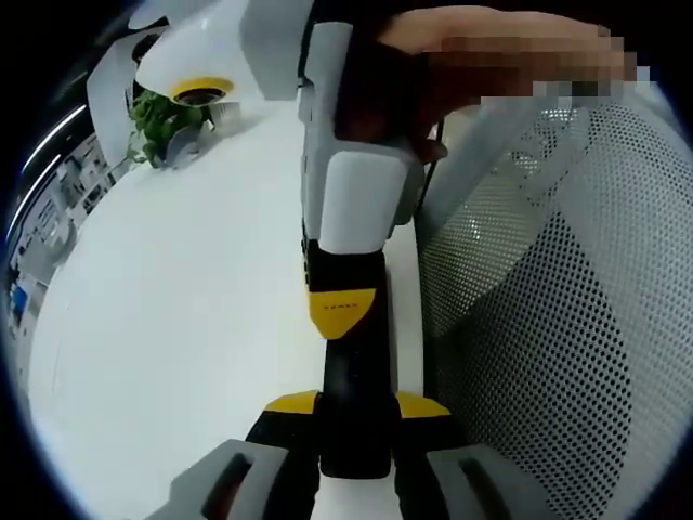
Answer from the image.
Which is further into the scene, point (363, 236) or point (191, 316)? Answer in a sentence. Of point (363, 236) and point (191, 316), the one sitting further away is point (191, 316).
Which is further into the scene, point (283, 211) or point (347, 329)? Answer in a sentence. Of point (283, 211) and point (347, 329), the one sitting further away is point (283, 211).
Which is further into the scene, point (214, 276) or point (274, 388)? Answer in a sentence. Of point (214, 276) and point (274, 388), the one sitting further away is point (214, 276).
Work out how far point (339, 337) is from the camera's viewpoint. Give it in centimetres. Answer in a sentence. Point (339, 337) appears at a camera distance of 12 centimeters.
